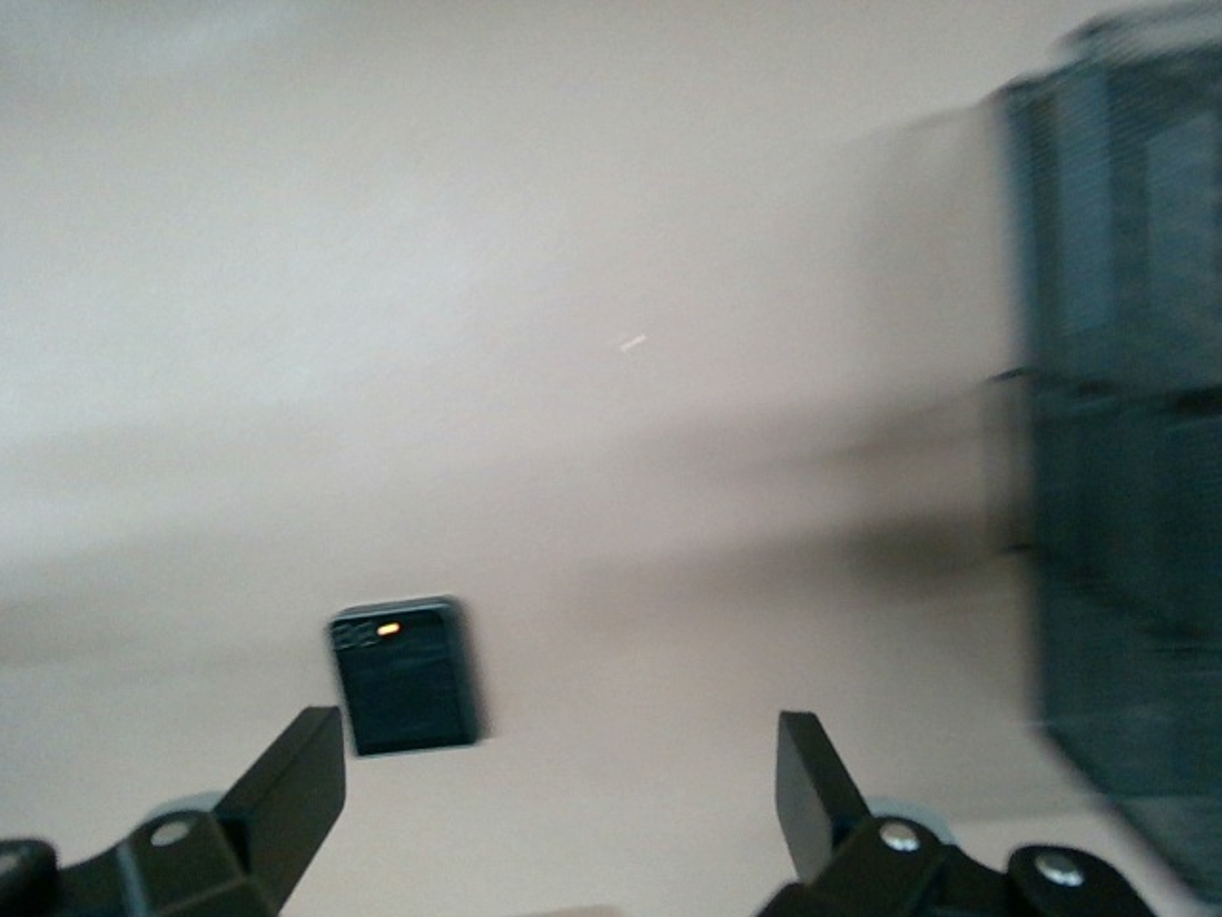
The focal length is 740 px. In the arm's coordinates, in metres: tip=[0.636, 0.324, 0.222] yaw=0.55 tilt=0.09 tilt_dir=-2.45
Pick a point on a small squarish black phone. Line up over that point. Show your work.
Small squarish black phone: at (405, 679)
Where the gripper would land: (627, 521)
Gap right in the picture: about -0.124 m
Gap up in the picture: about -0.089 m
Picture right, in the arm's axes = (cos(yaw), sin(yaw)) = (cos(0.55), sin(0.55)) = (0.853, 0.523)
Picture up, in the arm's axes = (-sin(yaw), cos(yaw)) = (-0.523, 0.853)
Move = gap right * picture right + gap up * picture up = -0.124 * (0.853, 0.523) + (-0.089) * (-0.523, 0.853) = (-0.059, -0.141) m
New position = tip + move = (0.636, 0.324) + (-0.059, -0.141) = (0.577, 0.183) m
Length of the move = sqrt((-0.059)^2 + (-0.141)^2) = 0.153 m
Lined up before the move (within 0.02 m)? 0.153 >= 0.02, so no
